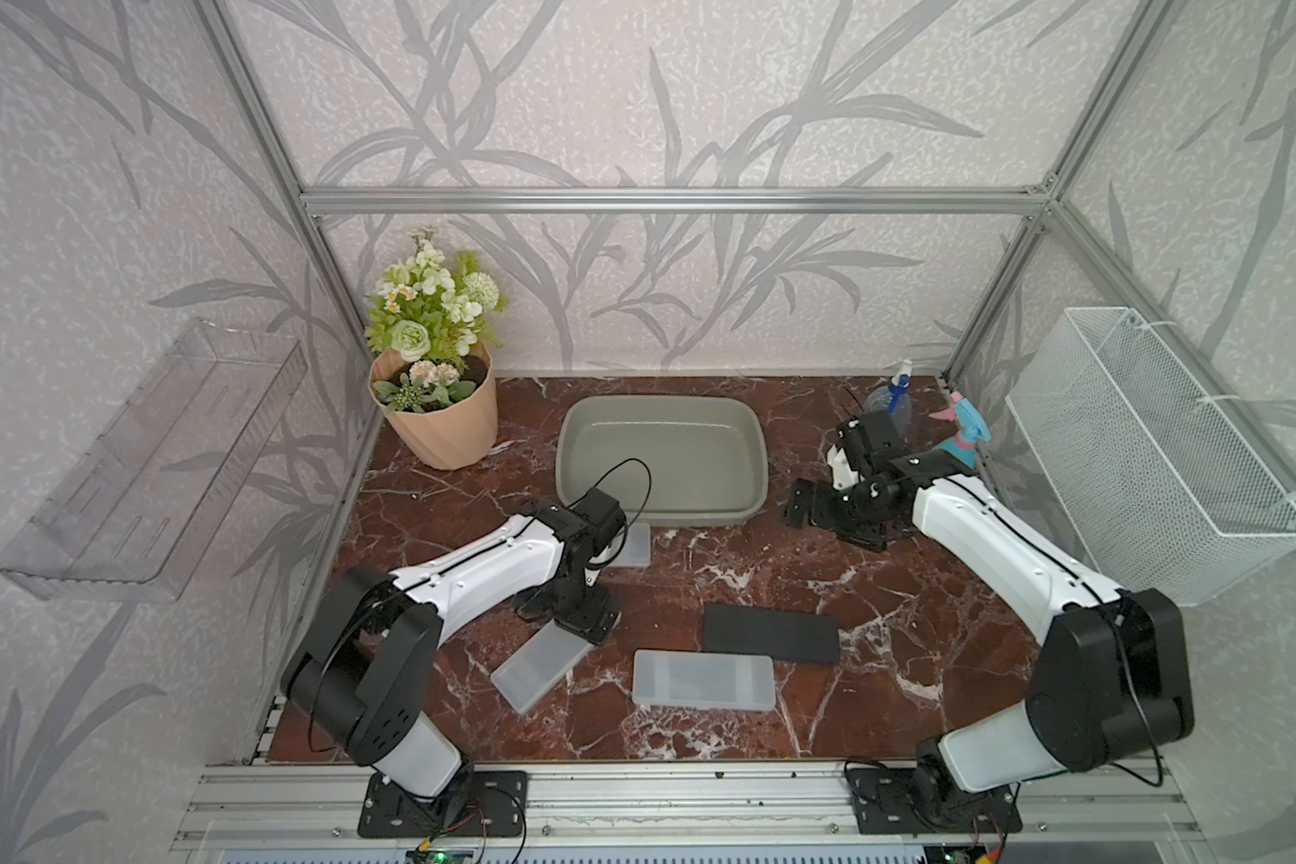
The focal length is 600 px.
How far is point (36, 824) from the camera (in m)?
0.569
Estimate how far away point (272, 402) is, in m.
0.715
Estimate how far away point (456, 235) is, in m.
1.032
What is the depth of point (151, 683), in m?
0.704
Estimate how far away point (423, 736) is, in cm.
56.5
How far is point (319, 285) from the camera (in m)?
1.054
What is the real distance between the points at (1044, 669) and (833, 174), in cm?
77.2
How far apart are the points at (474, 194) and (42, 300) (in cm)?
55.6
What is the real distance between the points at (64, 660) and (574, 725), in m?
0.558
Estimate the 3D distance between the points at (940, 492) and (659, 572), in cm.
48.4
